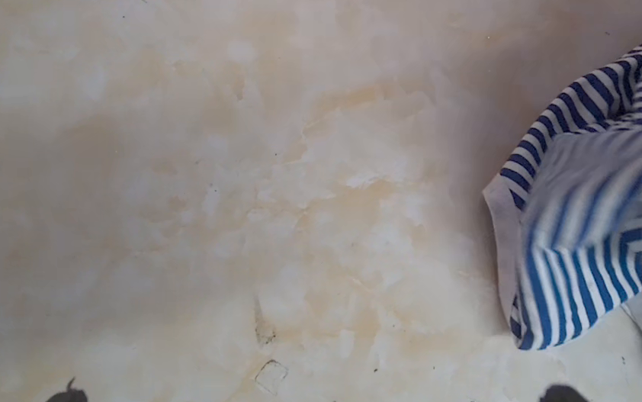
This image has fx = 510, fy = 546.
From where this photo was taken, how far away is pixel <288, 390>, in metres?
0.247 m
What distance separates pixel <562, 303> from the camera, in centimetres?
25.0 cm
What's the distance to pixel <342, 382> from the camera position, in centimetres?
25.2 cm
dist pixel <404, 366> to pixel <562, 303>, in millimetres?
79 mm
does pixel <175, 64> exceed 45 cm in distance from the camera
no
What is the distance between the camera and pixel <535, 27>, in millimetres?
319 mm
